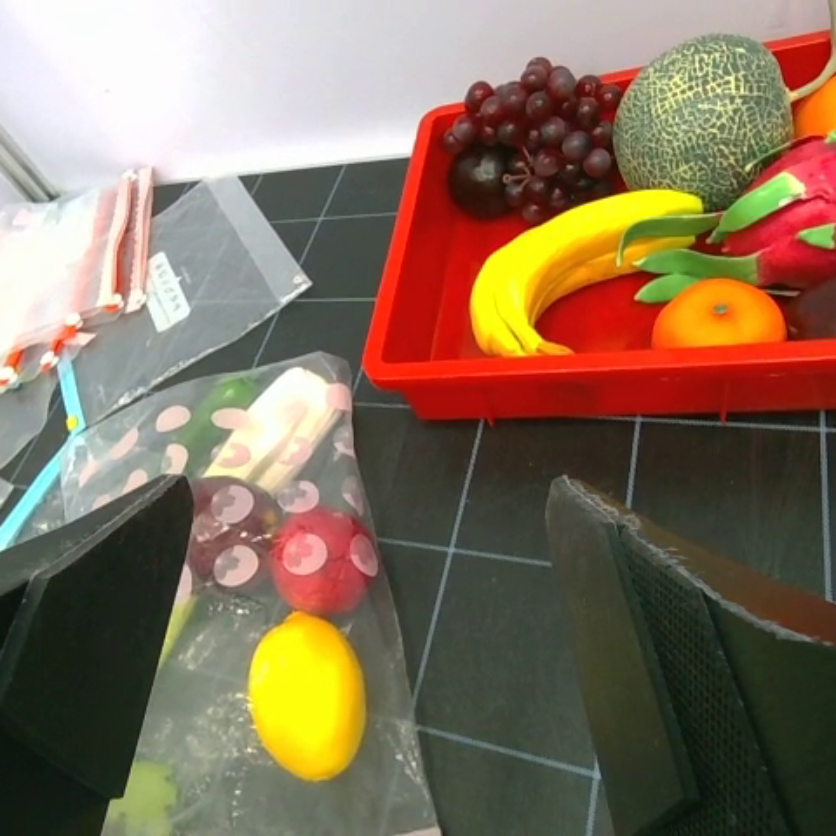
> To line the red round toy fruit located at (326, 556) up horizontally with the banana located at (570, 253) in the image, which way should it slide, left or right?
A: right
B: left
A
> If I drag the banana straight away from the red round toy fruit located at (326, 556), which way does it move in the image, left or right?
A: left
B: right
B
